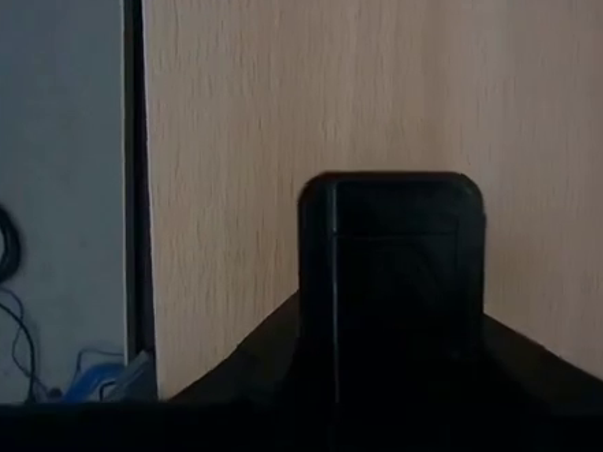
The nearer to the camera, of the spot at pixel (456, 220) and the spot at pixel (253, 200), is the spot at pixel (456, 220).
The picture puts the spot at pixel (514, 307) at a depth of 14.5 cm.
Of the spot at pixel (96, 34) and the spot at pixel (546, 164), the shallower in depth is the spot at pixel (546, 164).
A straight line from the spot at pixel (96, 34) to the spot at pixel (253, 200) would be 121.5 cm long.
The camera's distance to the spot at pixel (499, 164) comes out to 14.1 cm.
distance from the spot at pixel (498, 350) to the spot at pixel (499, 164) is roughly 8.7 cm
